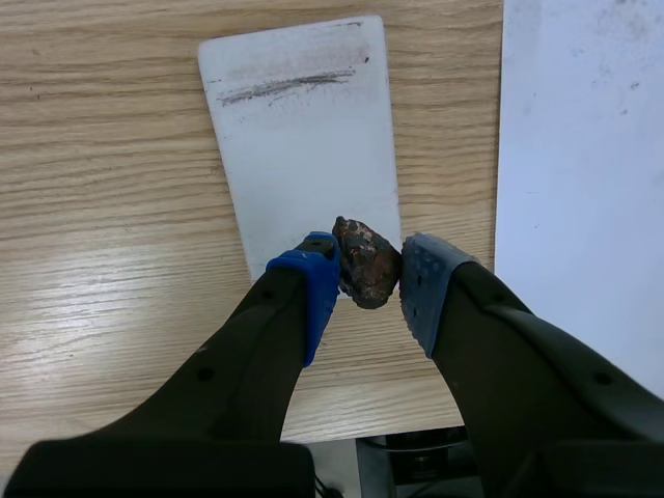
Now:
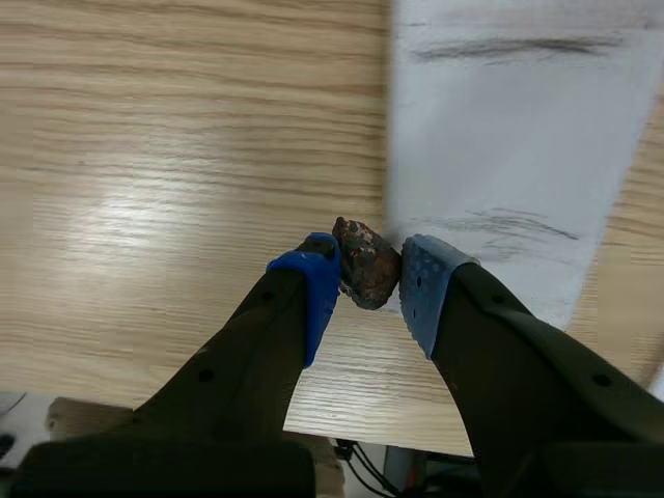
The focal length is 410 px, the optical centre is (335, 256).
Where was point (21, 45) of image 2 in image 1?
out of view
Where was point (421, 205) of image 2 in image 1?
[261, 211]
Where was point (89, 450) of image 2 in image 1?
on the gripper
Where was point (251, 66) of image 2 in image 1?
[111, 130]
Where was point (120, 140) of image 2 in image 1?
[11, 206]
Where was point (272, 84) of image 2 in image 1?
[130, 141]
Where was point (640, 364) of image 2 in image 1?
hidden
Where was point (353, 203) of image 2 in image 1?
[216, 224]
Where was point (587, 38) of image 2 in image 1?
[332, 73]
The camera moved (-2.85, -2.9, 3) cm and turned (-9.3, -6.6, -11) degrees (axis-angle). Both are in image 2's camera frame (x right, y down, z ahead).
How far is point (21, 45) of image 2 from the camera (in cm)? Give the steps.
Match in image 1: out of view, so can't triangulate
Estimated depth ~ 12.0 cm
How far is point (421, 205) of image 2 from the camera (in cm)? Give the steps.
Match in image 1: (261, 211)
Lens distortion: small
Corrected for the turn = (261, 211) rotated by (9.3, 6.6, 11) degrees = (324, 134)
Shift in x = 324 - 421 = -97 px
Pixels from centre = 324 - 335 = -11 px
Depth = (focal length * move right - pixels from centre * move ahead) / shift = (410 * (-2.85) - (-11) * 3) / (-97) = (-1168.5 - (-33)) / (-97) = -1135.5 / (-97) = 11.7 cm
